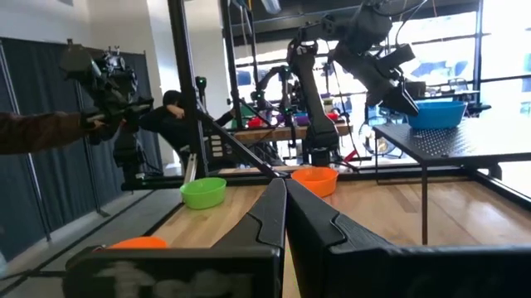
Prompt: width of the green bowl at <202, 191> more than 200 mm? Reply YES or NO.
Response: NO

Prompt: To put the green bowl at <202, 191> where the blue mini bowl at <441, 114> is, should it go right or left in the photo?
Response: right

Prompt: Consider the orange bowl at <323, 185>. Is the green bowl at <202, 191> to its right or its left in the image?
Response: left

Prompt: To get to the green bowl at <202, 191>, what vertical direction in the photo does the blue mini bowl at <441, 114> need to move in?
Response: down

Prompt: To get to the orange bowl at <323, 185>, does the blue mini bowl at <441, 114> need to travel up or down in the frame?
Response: down

